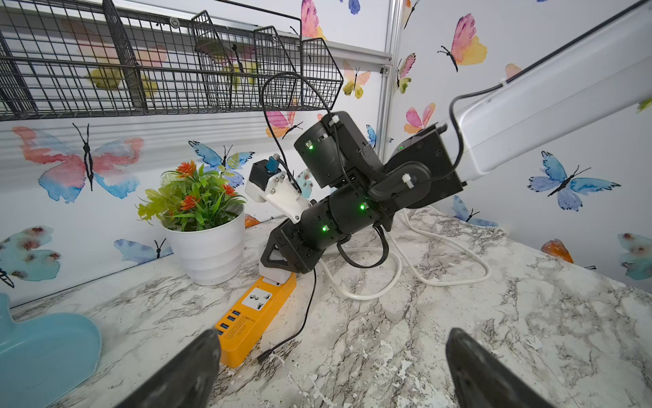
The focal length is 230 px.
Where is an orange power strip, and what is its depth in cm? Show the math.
Position in the image: (241, 327)
Edge pixels: (237, 302), (268, 325)
Apparent span = sqrt((268 - 237)**2 + (325 - 302)**2) = 39 px
Real span ~ 5.4 cm
Depth = focal length * real span / apparent span = 230 * 5.4 / 39 = 31.8 cm
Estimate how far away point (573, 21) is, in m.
0.45
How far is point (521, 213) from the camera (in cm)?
59.1
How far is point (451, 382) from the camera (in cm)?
28.4
